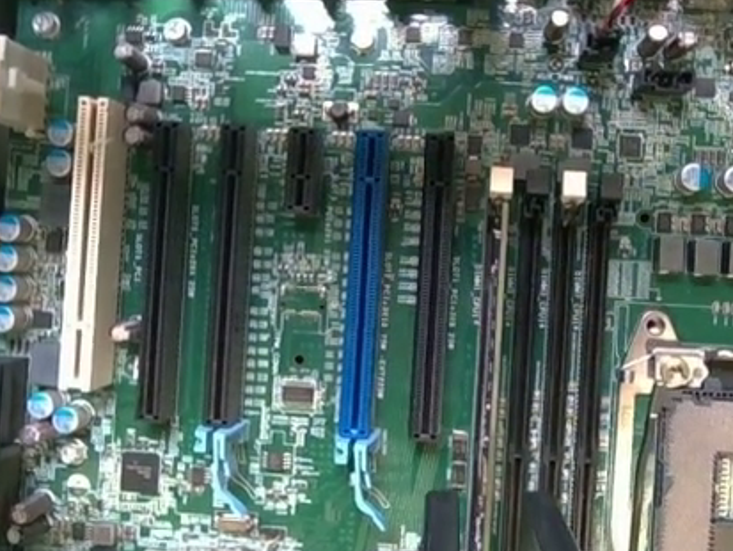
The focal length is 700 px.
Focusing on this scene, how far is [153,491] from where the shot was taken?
224mm

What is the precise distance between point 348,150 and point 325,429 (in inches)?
3.38

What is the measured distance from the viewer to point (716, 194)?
201 millimetres

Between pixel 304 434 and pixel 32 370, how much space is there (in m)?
0.086

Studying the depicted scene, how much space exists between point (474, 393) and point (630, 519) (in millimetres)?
60

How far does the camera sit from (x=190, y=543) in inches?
8.78

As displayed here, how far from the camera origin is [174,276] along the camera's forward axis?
22.0cm

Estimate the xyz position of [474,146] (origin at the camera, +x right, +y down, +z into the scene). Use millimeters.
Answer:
(33, -39, 211)

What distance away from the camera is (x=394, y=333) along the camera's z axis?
0.706 feet

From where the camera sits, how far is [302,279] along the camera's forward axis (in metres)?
0.218

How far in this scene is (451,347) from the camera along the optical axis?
212 millimetres

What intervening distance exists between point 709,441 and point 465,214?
3.94 inches

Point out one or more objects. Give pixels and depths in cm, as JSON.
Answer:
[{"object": "ram", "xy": [490, 404], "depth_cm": 20.9}]

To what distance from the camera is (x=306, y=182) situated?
0.208 metres

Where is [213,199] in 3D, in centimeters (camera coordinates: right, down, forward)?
(-4.7, -2.3, 22.0)
